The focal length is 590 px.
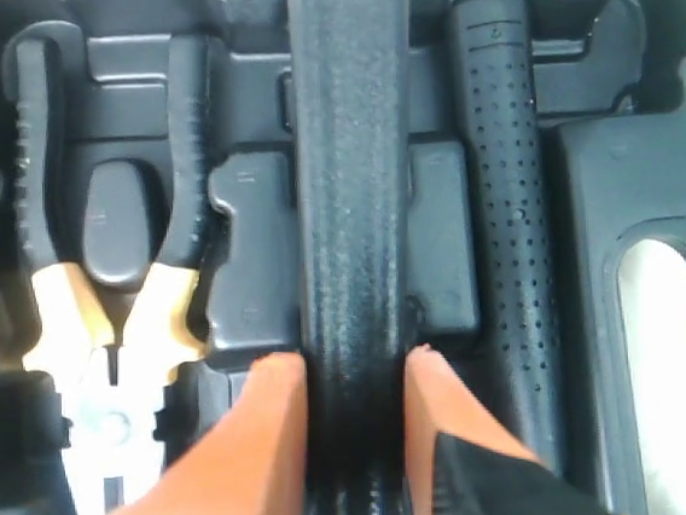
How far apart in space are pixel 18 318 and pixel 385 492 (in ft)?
0.343

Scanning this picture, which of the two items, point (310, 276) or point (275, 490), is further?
point (310, 276)

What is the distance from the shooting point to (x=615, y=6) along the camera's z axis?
168 millimetres

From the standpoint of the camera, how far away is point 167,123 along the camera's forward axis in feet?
0.536

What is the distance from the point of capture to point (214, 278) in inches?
5.94

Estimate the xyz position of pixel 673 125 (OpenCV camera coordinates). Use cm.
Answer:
(8.4, -3.4, 15.1)

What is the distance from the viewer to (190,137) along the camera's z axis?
15.5 centimetres

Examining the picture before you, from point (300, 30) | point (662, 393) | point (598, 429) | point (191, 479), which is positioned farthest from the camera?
point (662, 393)

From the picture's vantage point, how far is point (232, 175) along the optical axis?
151 millimetres

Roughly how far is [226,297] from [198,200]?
2.7 cm

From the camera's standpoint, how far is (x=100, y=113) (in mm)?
163

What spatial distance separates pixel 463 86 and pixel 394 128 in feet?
0.218

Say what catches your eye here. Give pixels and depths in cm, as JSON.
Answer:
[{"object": "handle", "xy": [350, 204], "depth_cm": 10.2}]

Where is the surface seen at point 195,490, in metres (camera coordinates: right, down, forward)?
(-0.017, 0.027, 0.071)

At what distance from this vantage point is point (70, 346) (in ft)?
0.494

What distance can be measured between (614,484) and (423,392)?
0.236 ft

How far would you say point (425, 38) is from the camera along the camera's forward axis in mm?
163

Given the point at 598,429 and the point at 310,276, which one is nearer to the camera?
the point at 310,276
